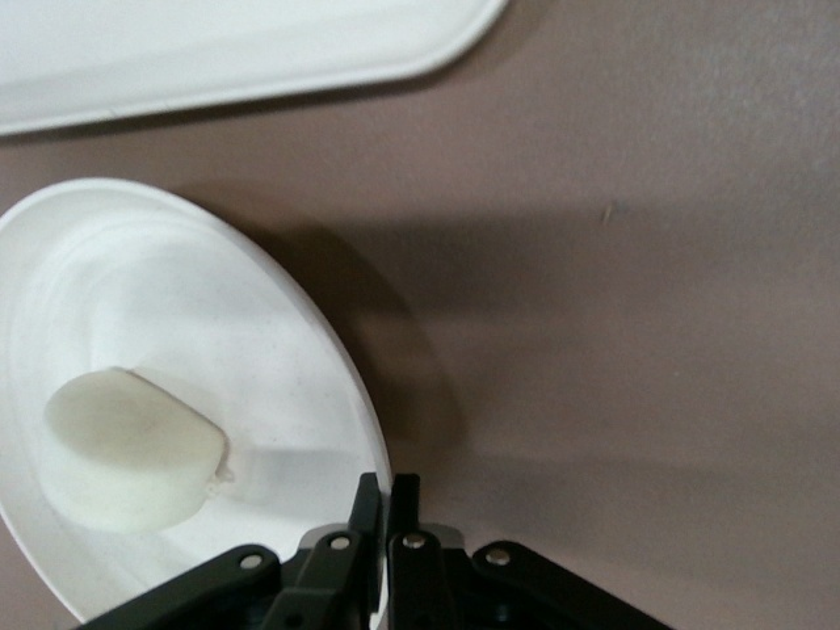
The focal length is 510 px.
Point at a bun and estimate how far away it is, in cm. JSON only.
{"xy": [125, 450], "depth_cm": 17.6}
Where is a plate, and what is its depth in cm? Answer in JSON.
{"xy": [198, 290], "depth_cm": 17.5}
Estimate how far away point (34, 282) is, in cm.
18.5
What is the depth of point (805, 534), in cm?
13.1
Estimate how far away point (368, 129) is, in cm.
14.6
